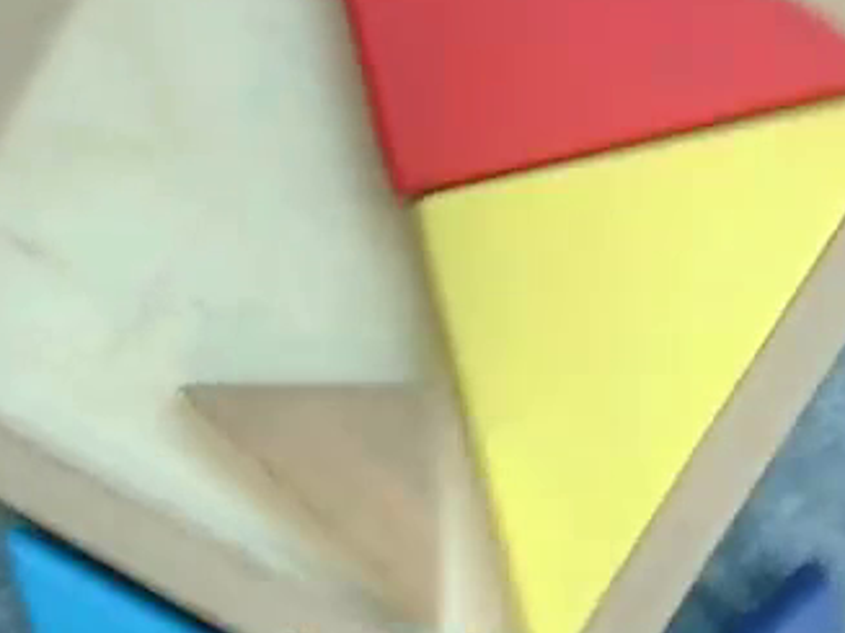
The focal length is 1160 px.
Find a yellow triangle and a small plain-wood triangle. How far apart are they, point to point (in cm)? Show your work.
Yellow triangle: pixel (611, 288), depth ≈ 15.6 cm
Small plain-wood triangle: pixel (347, 450), depth ≈ 15.9 cm
Difference across the image ≈ 4.2 cm
Depth difference = 15.9 - 15.6 = 0.3 cm
Straight-line distance = sqrt(difference across the image^2 + depth difference^2) = sqrt(4.2^2 + 0.3^2) = 4.2 cm
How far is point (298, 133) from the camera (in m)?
0.15
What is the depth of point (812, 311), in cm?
15.7
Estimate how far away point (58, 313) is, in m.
0.15
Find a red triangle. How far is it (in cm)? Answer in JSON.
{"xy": [543, 19], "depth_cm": 15.1}
